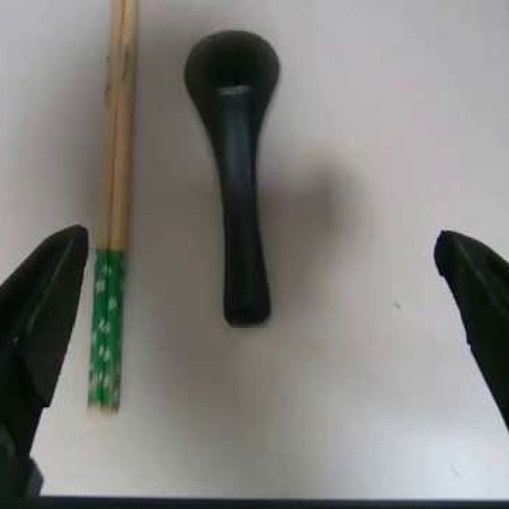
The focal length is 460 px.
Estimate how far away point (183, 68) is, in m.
0.240
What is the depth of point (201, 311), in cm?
23.2
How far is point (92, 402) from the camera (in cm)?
21.9
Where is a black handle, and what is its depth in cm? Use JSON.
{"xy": [231, 72], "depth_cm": 22.2}
